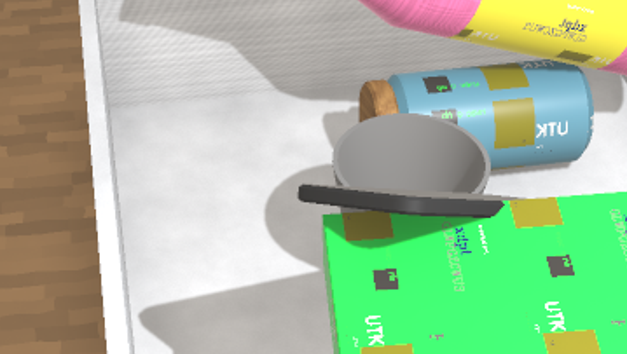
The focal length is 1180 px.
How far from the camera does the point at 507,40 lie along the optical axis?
73.4cm

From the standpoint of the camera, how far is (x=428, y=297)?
20.46 inches

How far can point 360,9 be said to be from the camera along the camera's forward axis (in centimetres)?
84.5

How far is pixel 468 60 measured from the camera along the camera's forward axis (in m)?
0.892

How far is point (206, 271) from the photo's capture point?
731 mm

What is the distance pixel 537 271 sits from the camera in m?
0.529

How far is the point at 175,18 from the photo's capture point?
0.821 meters

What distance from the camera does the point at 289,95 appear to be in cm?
87.5

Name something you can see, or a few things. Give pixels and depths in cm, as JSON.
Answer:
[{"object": "box", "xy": [535, 309], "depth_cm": 51.4}]
